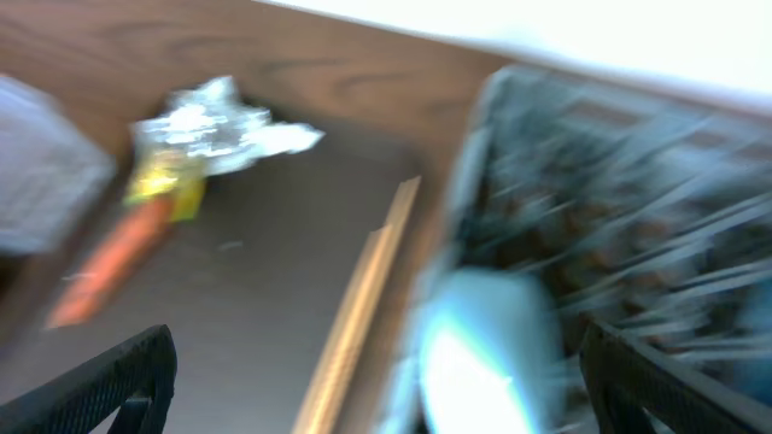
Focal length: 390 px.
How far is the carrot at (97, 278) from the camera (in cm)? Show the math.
Real span ≈ 14.6 cm
Endpoints: (57, 326), (167, 198)
Span in pixels = √((167 − 57)² + (326 − 198)²) = 169 px
Distance = focal length × real span / span in pixels = 390 × 14.6 / 169 = 33.7 cm
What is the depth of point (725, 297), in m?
0.33
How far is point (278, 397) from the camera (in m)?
0.32
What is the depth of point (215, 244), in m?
0.37
